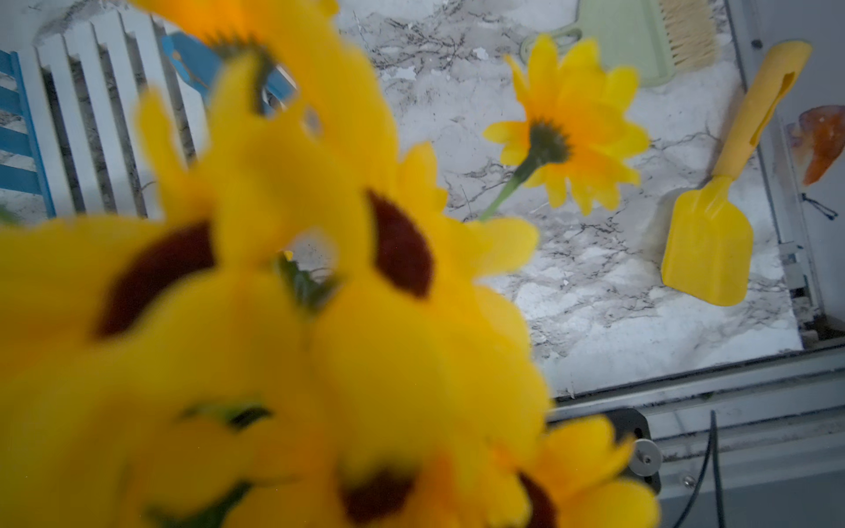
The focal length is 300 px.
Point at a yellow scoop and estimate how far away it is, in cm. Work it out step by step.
Position in the image: (705, 246)
Edge pixels: (697, 297), (757, 73)
Span in the image = √((757 − 697)² + (297 − 73)²) = 232 px
Actual span ≈ 17.9 cm
Distance = focal length × actual span / span in the image = 300 × 17.9 / 232 = 23.1 cm
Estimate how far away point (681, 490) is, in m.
0.255
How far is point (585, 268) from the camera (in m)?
0.269
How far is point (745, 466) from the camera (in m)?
0.253
